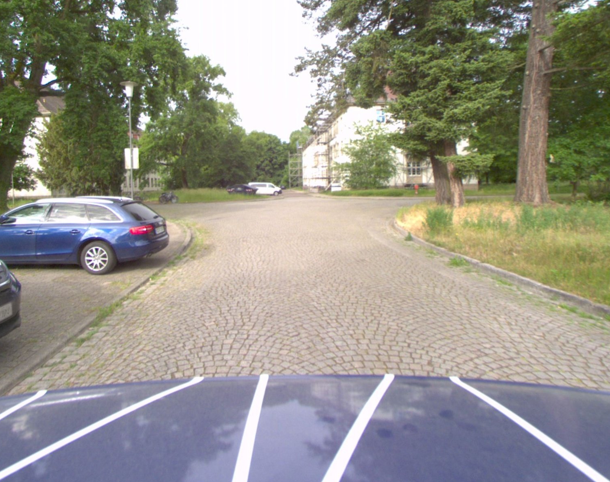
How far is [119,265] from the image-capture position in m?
6.64

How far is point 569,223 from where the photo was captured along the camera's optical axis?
989 centimetres

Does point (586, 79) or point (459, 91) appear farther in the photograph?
point (586, 79)

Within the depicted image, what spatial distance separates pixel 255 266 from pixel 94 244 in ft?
10.4

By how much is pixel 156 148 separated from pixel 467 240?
5256 cm

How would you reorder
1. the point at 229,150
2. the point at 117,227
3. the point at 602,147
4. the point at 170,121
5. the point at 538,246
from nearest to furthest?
the point at 117,227 → the point at 538,246 → the point at 602,147 → the point at 170,121 → the point at 229,150

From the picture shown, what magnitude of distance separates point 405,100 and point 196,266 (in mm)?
10091

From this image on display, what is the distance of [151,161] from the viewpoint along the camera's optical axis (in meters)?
51.1

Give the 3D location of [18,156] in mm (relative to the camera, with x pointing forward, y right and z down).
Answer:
(19873, -17087, -4918)

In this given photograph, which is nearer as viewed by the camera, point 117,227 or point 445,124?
point 117,227

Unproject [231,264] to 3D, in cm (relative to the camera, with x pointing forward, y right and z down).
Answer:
(827, -168, 51)

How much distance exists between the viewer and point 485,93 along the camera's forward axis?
43.0 ft

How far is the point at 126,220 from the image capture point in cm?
673

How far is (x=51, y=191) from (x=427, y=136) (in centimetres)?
4951

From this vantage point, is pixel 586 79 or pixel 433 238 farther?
pixel 586 79

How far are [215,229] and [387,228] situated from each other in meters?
6.52

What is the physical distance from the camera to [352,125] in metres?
48.3

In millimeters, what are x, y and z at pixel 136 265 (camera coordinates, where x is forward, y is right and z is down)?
(6782, -3180, 459)

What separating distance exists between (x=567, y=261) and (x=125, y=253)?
7.52 metres

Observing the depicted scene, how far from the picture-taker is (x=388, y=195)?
3898cm

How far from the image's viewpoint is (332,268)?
767 cm

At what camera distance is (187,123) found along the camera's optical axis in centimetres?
5024

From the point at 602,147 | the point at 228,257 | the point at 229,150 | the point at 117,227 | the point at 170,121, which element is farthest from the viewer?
the point at 229,150
